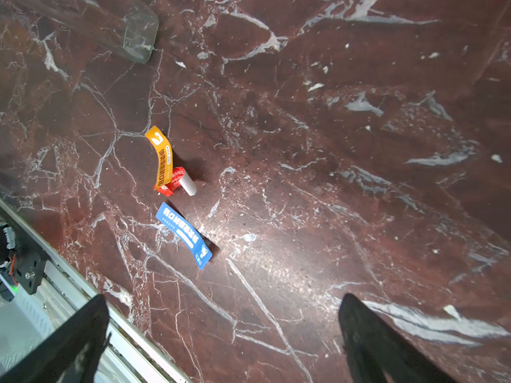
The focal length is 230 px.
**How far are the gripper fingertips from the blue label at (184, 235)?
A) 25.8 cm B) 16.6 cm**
B

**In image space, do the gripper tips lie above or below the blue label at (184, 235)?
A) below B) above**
A

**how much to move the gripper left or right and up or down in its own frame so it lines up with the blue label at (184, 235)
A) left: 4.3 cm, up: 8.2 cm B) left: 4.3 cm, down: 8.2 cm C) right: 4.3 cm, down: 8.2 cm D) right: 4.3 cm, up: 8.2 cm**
B

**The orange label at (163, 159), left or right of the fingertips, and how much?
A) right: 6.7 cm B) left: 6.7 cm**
B

